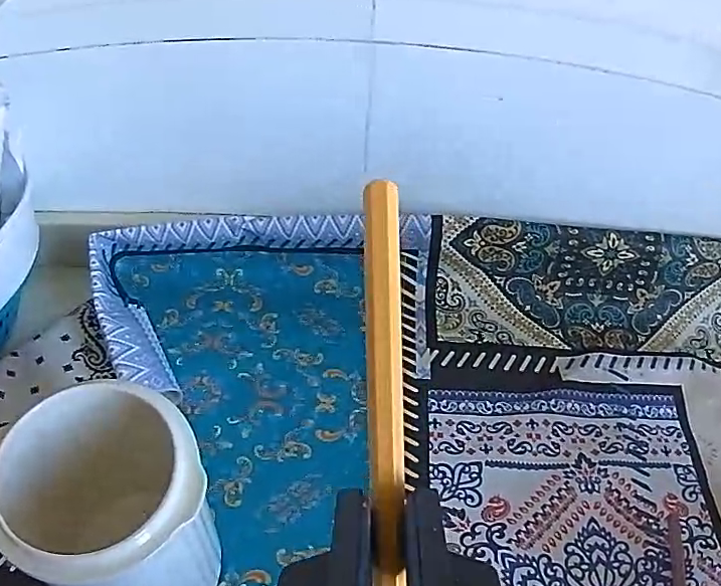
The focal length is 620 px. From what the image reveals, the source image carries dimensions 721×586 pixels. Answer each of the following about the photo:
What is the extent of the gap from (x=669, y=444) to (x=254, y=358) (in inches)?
10.42

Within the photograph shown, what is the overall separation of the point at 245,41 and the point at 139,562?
286 millimetres

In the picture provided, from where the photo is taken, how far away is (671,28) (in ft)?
1.013

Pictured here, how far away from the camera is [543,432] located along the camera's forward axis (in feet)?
1.125

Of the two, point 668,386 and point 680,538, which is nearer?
point 680,538

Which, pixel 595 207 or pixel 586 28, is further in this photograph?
pixel 595 207

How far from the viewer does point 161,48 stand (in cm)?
34.6

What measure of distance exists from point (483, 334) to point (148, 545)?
27.0 centimetres

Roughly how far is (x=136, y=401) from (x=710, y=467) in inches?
12.79

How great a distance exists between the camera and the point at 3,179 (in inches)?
13.16

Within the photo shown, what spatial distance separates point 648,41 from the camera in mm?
317

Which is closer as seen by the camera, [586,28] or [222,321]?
[586,28]

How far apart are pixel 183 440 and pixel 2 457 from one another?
8.0cm

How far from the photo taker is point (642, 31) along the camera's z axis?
0.313 meters

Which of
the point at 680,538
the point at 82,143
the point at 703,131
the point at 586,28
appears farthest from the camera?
the point at 82,143

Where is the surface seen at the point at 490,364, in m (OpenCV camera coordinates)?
(0.083, 0.045, 0.386)

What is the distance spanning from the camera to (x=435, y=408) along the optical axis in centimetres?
35.8

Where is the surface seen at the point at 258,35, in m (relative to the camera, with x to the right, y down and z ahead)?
(-0.060, -0.152, 0.340)

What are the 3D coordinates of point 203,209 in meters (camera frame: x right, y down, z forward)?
(-0.110, -0.060, 0.423)

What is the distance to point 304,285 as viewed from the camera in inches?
17.01

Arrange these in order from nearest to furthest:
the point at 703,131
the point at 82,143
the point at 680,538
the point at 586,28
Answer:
the point at 680,538 → the point at 586,28 → the point at 703,131 → the point at 82,143

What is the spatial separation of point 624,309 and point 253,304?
26.5 centimetres

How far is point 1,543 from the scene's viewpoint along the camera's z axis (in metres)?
0.188
